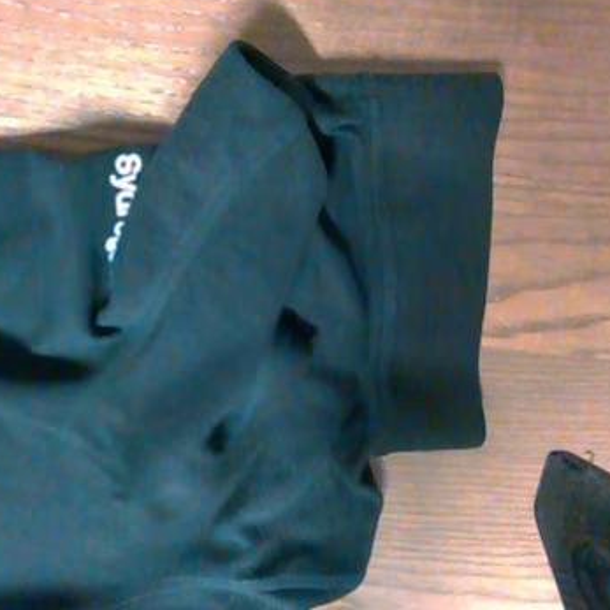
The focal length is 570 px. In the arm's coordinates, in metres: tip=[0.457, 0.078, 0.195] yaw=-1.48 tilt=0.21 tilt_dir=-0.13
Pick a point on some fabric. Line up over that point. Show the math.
Fabric: at (160, 322)
Spot straight below the gripper: (235, 272)
Gap right in the image: about -0.039 m
Gap up in the image: about -0.028 m
Image right, in the arm's axes = (cos(yaw), sin(yaw)) = (cos(-1.48), sin(-1.48)) = (0.091, -0.996)
Image up, in the arm's axes = (-sin(yaw), cos(yaw)) = (0.996, 0.091)
Move = gap right * image right + gap up * image up = -0.039 * (0.091, -0.996) + (-0.028) * (0.996, 0.091) = (-0.031, 0.036) m
Goal = tip + move = (0.457, 0.078) + (-0.031, 0.036) = (0.426, 0.114) m
Length of the move = sqrt((-0.031)^2 + 0.036^2) = 0.048 m
Lined up to begin with (within 0.02 m)? 0.048 >= 0.02, so no
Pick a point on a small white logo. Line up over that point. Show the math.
Small white logo: at (129, 162)
Spot straight below the gripper: (235, 272)
Gap right in the image: about -0.048 m
Gap up in the image: about 0.054 m
Image right, in the arm's axes = (cos(yaw), sin(yaw)) = (cos(-1.48), sin(-1.48)) = (0.091, -0.996)
Image up, in the arm's axes = (-sin(yaw), cos(yaw)) = (0.996, 0.091)
Move = gap right * image right + gap up * image up = -0.048 * (0.091, -0.996) + 0.054 * (0.996, 0.091) = (0.049, 0.053) m
Goal = tip + move = (0.457, 0.078) + (0.049, 0.053) = (0.506, 0.131) m
Length of the move = sqrt(0.049^2 + 0.053^2) = 0.072 m
Lined up to begin with (within 0.02 m)? 0.072 >= 0.02, so no
